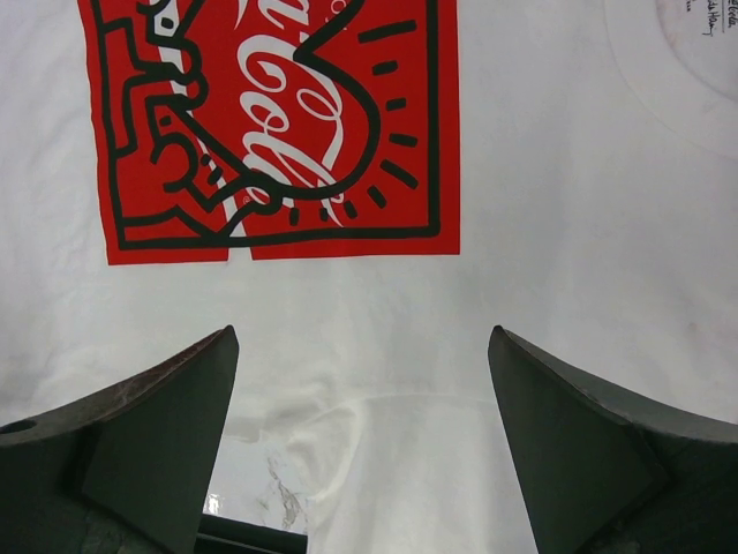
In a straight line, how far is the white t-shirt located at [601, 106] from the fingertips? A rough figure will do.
Roughly 7 inches

